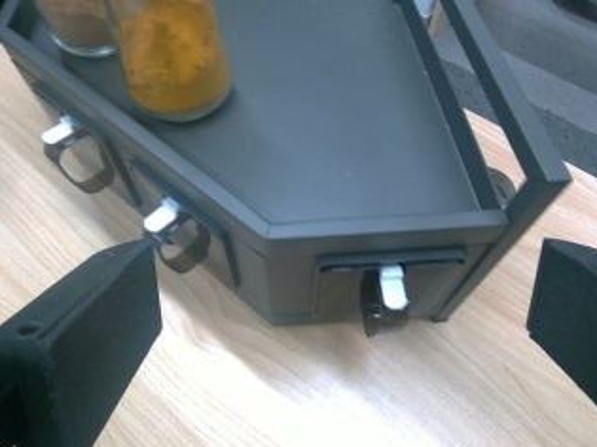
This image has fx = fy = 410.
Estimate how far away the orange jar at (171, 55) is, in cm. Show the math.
True span ≈ 5.4 cm
Endpoints: (123, 67), (223, 43)
Apparent span = √((223 − 123)² + (67 − 43)²) = 103 px
Depth = focal length × true span / apparent span = 410 × 5.4 / 103 = 21.5 cm
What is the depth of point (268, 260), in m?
0.204
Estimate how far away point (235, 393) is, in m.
0.271
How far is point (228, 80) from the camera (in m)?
0.243
